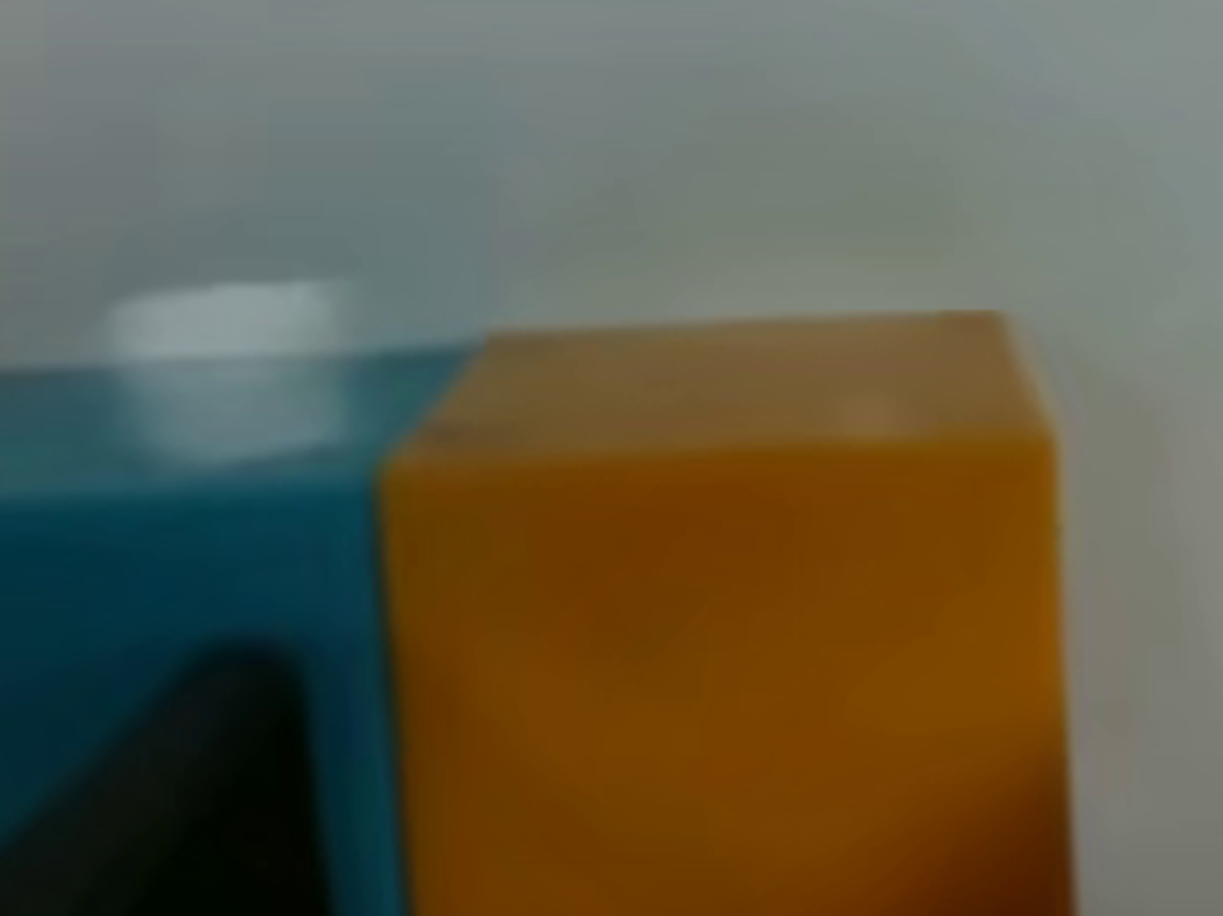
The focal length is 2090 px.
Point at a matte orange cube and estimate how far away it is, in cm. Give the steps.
Location: (726, 586)
Opposite edges: (401, 720), (1059, 689)
Size in the image = √((1059 - 401)² + (720 - 689)²) = 659 px
Real size ≈ 3.9 cm
Depth = focal length · real size / size in the image = 2090 · 3.9 / 659 = 12.4 cm
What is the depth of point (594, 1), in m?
0.16
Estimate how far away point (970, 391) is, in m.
0.13
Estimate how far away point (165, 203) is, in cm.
16.3
